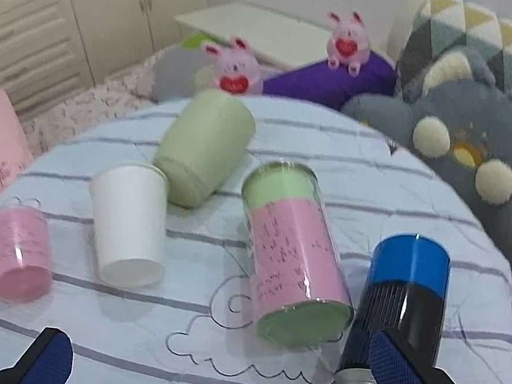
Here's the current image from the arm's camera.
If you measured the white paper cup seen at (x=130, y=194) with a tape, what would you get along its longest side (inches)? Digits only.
4.0
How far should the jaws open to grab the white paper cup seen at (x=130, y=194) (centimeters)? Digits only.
5.7
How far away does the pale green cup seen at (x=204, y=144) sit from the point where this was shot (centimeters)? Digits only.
32.1
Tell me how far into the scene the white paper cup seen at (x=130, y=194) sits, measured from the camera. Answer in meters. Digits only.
0.281
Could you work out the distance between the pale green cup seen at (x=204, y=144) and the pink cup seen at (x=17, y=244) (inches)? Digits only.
7.4
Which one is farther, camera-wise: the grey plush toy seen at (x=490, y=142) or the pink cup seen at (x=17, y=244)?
grey plush toy
